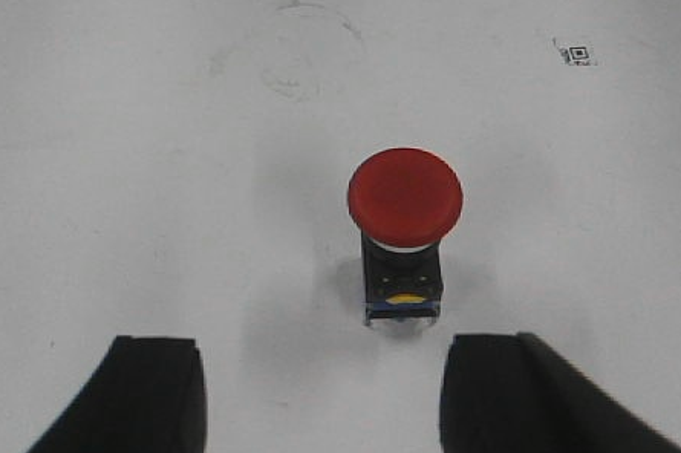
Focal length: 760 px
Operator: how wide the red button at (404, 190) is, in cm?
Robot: 3.7 cm.
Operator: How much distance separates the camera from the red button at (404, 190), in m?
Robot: 0.251 m.
